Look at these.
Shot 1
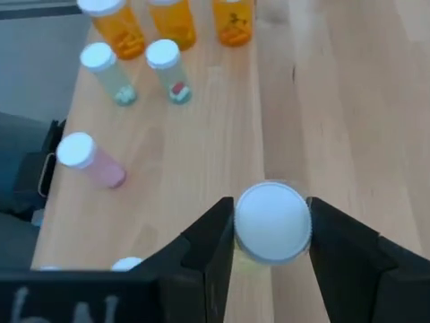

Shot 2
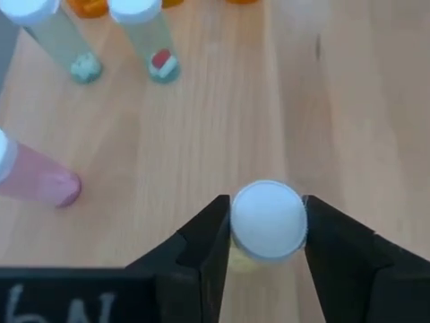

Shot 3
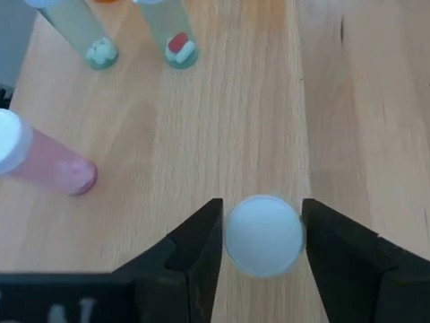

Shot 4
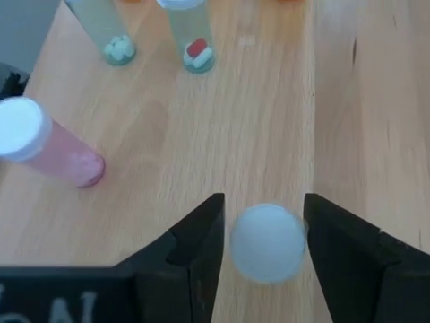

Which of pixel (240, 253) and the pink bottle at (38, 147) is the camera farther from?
the pink bottle at (38, 147)
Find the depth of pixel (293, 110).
0.181 m
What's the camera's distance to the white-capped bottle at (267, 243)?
0.098 m
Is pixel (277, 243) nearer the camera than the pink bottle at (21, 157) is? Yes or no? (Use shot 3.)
yes
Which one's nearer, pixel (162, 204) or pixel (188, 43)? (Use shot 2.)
pixel (162, 204)
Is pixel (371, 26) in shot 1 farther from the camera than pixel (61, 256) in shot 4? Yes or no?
yes
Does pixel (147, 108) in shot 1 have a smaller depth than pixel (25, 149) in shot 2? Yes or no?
no
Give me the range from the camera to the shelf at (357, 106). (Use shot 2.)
0.228 m
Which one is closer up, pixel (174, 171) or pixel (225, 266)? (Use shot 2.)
pixel (225, 266)
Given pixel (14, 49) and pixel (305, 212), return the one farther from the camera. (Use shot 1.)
pixel (14, 49)
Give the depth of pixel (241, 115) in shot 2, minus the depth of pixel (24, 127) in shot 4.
0.064 m
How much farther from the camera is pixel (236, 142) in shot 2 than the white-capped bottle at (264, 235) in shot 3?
0.087 m
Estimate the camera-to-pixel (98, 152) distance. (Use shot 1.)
0.226 m
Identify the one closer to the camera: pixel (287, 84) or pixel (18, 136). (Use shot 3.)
pixel (18, 136)
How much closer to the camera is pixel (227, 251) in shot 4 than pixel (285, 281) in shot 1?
0.101 m
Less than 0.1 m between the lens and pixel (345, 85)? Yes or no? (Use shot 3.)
no
